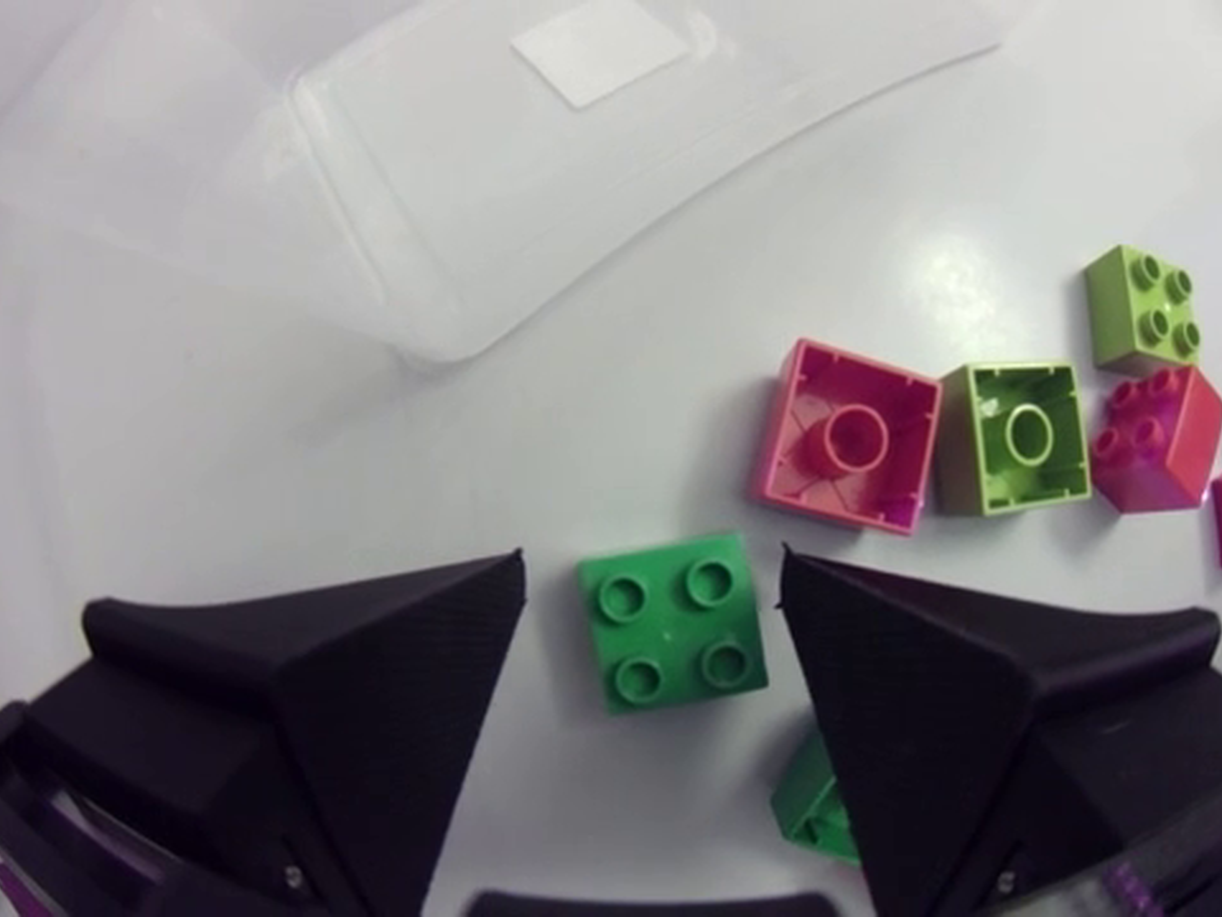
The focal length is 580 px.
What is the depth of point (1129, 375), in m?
0.123
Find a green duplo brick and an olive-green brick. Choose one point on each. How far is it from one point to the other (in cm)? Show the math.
Green duplo brick: pixel (675, 620), depth: about 10.3 cm
Olive-green brick: pixel (1017, 439), depth: about 11.1 cm
Difference across the image: about 8.4 cm
Depth difference = 11.1 - 10.3 = 0.8 cm
Straight-line distance = sqrt(difference across the image^2 + depth difference^2) = sqrt(8.4^2 + 0.8^2) = 8.4 cm
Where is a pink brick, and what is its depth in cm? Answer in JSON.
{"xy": [849, 436], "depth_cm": 11.1}
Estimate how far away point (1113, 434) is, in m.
0.114
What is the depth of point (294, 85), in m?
0.152
